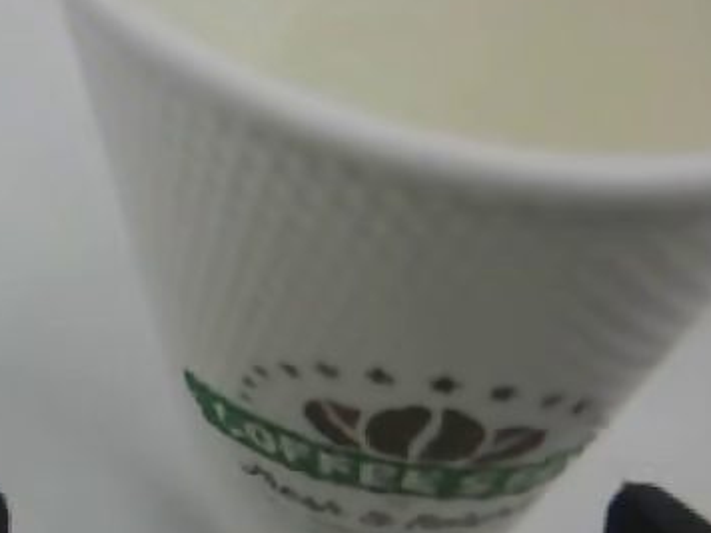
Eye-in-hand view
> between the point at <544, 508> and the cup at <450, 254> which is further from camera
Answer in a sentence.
The point at <544, 508> is further away.
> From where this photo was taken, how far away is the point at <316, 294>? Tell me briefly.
Close to 8.6cm.
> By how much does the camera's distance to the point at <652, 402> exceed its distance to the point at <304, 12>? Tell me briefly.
Just about 5.6cm.
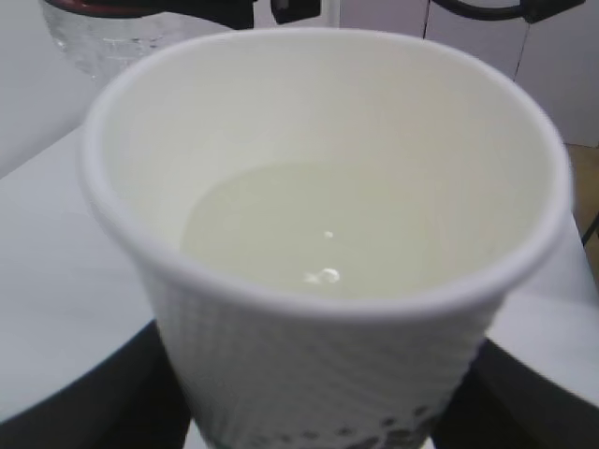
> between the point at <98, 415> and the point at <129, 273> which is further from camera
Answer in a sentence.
The point at <129, 273> is further away.
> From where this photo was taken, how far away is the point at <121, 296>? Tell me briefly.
Close to 36.7cm.
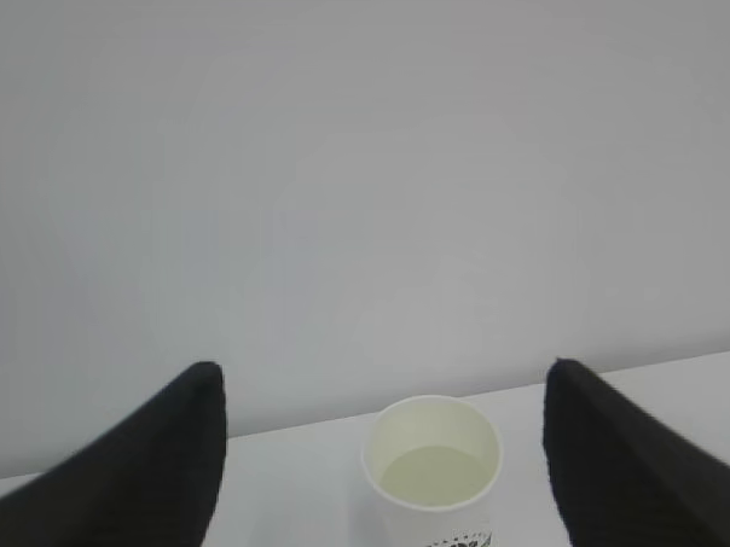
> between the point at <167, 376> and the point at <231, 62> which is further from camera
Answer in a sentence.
The point at <167, 376> is further away.
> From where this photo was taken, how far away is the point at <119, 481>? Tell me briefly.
Close to 7.5cm.
